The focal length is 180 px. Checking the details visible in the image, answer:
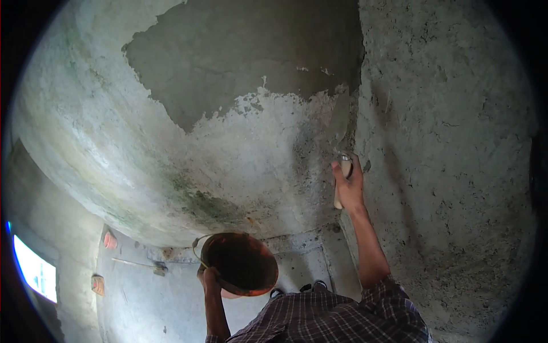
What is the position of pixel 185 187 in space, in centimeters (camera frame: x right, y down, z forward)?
(-40.5, 5.7, 73.2)

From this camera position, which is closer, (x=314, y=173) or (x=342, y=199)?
(x=342, y=199)

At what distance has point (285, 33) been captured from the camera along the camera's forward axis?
0.322 m

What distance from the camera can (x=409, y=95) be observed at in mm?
257

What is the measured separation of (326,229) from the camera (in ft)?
4.227

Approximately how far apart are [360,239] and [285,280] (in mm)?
1097

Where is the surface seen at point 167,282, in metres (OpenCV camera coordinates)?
(-1.107, 1.120, 1.334)

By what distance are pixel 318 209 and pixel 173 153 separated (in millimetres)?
855

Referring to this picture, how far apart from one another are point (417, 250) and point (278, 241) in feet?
3.690

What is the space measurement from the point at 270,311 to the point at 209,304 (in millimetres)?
178

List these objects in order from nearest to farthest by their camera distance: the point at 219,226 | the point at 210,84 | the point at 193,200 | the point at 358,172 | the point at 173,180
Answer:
the point at 358,172 → the point at 210,84 → the point at 173,180 → the point at 193,200 → the point at 219,226

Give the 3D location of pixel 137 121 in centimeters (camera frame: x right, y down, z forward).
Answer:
(-45.5, -17.9, 43.8)

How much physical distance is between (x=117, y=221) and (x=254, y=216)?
1.147 metres

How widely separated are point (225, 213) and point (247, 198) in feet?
0.686

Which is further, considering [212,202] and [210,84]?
[212,202]

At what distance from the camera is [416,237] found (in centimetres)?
34.0

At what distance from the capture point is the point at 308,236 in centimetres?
130.3

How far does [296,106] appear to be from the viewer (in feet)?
1.643

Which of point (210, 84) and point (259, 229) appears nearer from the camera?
point (210, 84)

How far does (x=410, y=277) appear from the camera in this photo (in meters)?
0.367

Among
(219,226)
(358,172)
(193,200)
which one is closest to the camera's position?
(358,172)

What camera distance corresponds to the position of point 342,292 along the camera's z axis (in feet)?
3.232

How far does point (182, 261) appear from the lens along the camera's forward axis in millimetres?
1390
